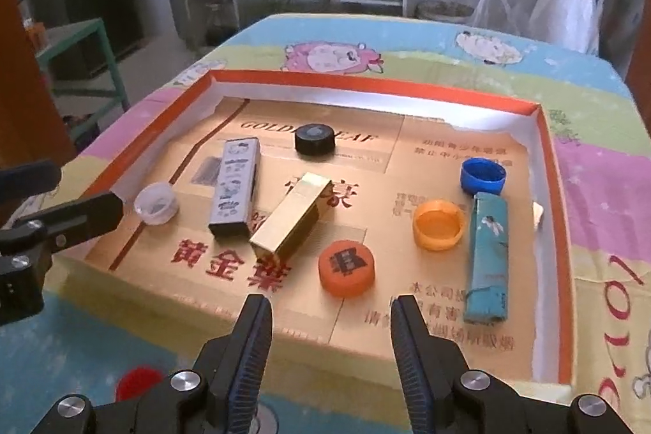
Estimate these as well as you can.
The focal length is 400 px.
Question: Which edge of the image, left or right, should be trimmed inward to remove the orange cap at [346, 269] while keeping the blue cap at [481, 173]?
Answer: left

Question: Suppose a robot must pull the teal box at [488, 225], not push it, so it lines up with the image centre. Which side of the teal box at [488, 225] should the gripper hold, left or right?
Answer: left

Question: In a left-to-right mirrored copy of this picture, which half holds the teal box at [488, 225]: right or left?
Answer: left

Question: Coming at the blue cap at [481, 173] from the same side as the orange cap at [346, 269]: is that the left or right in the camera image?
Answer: left

